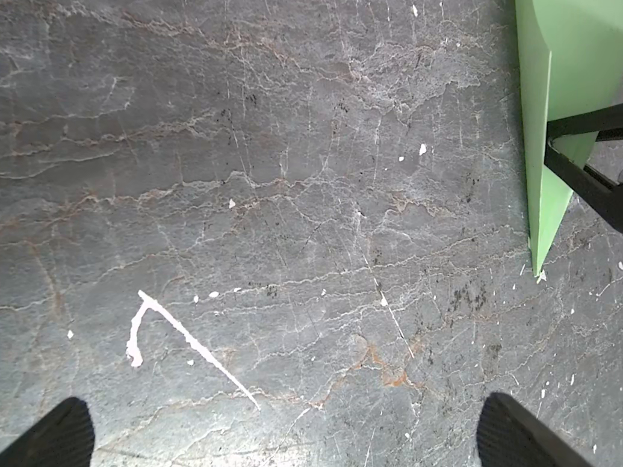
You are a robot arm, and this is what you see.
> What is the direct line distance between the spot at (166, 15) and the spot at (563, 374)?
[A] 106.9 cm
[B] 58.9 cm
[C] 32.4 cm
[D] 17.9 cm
C
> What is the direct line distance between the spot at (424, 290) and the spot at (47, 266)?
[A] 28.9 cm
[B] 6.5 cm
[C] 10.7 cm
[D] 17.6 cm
D
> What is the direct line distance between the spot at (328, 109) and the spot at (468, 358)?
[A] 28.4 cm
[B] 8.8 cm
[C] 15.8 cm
C
